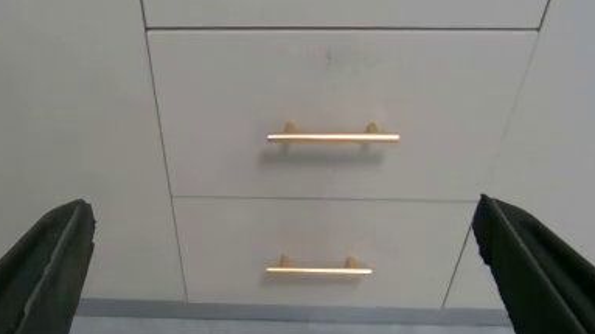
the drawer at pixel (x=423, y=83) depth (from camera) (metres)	0.568
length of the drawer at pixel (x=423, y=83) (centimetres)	40.9
